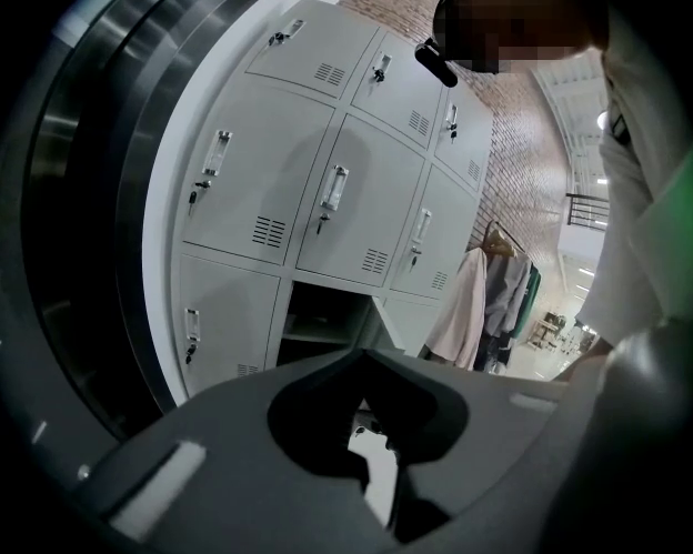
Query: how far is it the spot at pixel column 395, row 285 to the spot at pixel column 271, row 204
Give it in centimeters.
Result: 40.9
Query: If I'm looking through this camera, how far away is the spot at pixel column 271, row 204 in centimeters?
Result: 33.7
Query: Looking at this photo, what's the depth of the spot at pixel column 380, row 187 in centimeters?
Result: 38.0
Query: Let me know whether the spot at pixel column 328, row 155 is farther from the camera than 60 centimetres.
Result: no
